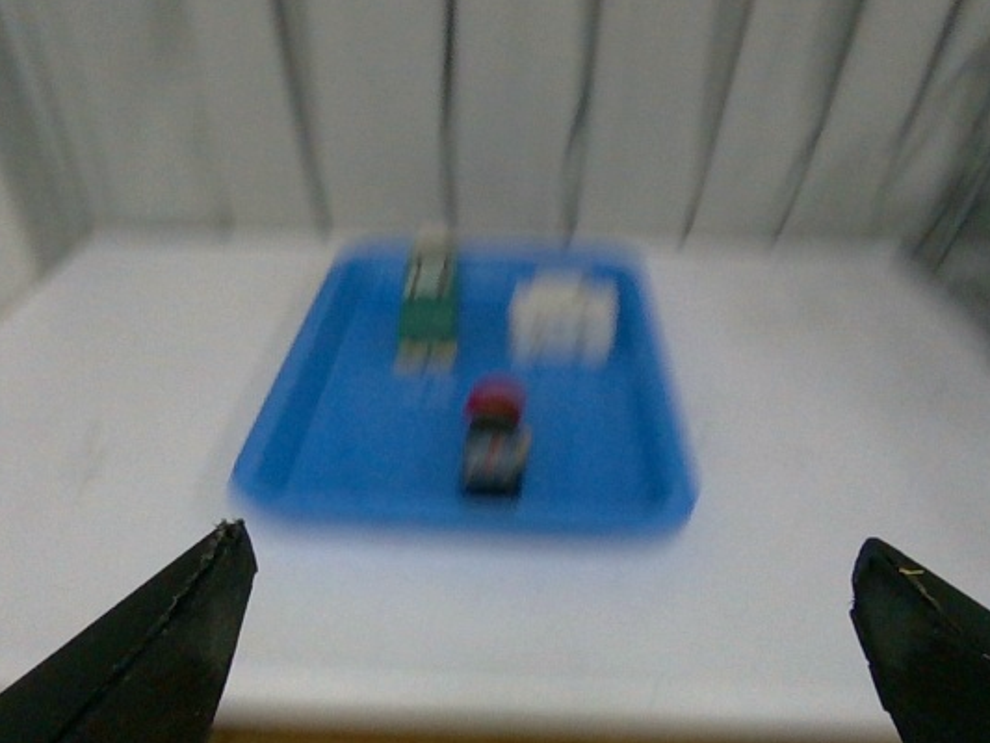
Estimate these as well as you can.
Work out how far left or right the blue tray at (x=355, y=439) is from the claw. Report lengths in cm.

8.7cm left

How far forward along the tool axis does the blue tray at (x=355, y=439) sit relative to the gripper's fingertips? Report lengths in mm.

~334mm

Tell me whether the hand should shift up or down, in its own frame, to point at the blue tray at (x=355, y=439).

down

